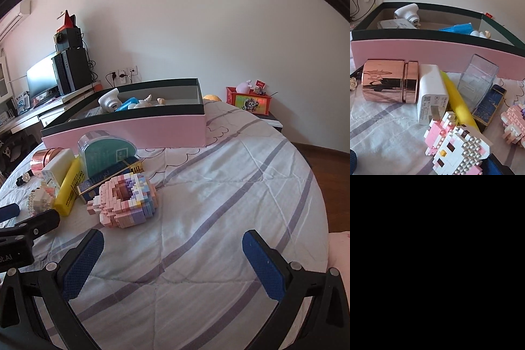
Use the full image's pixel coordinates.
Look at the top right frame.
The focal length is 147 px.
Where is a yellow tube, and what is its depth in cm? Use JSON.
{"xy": [459, 103], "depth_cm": 13.4}
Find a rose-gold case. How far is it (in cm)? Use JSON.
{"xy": [388, 82], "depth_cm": 12.9}
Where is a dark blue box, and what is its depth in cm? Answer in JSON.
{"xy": [488, 106], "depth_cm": 14.6}
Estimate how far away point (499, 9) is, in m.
1.051
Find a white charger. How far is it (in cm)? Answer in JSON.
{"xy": [432, 94], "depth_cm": 11.7}
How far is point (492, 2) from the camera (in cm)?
101.4
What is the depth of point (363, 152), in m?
0.114
